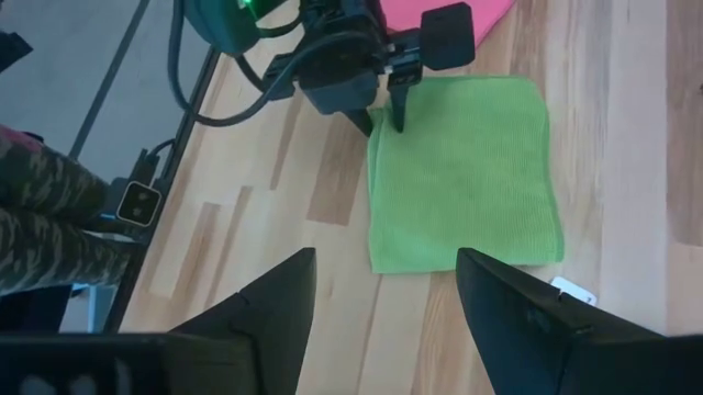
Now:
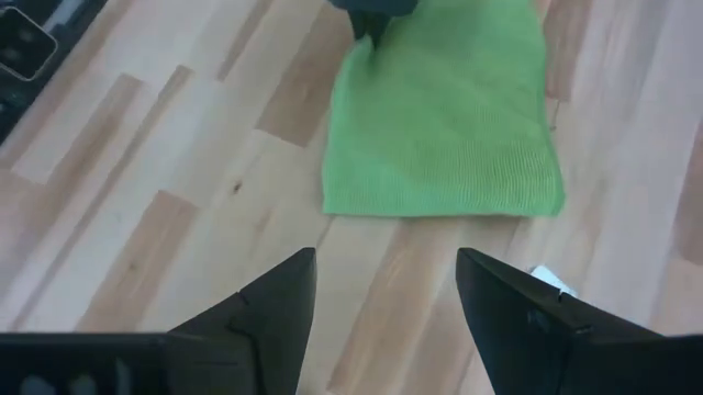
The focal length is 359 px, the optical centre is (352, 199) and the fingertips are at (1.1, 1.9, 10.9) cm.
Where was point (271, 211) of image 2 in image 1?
[334, 280]
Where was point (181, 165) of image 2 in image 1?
[261, 260]
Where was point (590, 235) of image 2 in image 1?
[595, 242]
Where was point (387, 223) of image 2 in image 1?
[423, 277]
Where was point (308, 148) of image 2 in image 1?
[349, 226]
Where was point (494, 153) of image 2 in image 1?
[504, 211]
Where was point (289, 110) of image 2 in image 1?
[328, 200]
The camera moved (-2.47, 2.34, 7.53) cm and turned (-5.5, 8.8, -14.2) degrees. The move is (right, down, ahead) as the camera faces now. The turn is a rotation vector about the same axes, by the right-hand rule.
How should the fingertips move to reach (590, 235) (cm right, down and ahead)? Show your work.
In image 1: (595, 242)
Lens distortion: small
Corrected for the turn = (595, 242) rotated by (5.5, -8.8, 14.2) degrees = (508, 252)
Disparity in x = 508 - 590 = -82 px
Pixels from centre = 508 - 352 = 156 px
Depth = (focal length * move right - pixels from centre * move ahead) / disparity = (359 * (-2.47) - 156 * 7.53) / (-82) = (-886.73 - 1174.68) / (-82) = -2061.41 / (-82) = 25.1 cm
Right of the camera: about 16.8 cm
Down from the camera: about 2.5 cm
Offset = (right, down, depth) - fingertips = (16.8, 2.5, 25.1) - (1.1, 1.9, 10.9) = (15.7, 0.6, 14.2) cm
If I closed now, would that point be between the fingertips? no
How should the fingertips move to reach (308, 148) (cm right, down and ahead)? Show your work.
In image 1: (349, 226)
Lens distortion: small
Corrected for the turn = (349, 226) rotated by (5.5, -8.8, 14.2) degrees = (292, 183)
Disparity in y = 183 - 148 = 35 px
Pixels from centre = 183 - 199 = -16 px
Depth = (focal length * move down - pixels from centre * move ahead) / disparity = (359 * 2.34 - (-16) * 7.53) / 35 = (840.06 - (-120.48)) / 35 = 960.54 / 35 = 27.4 cm
Right of the camera = (x - centre x) * depth / focal length = (308 - 352) * 27.4 / 359 = -3.4 cm
Down from the camera = (y - centre y) * depth / focal length = (148 - 199) * 27.4 / 359 = -3.9 cm
Offset = (right, down, depth) - fingertips = (-3.4, -3.9, 27.4) - (1.1, 1.9, 10.9) = (-4.5, -5.8, 16.5) cm
If I closed now, would that point be between the fingertips? no
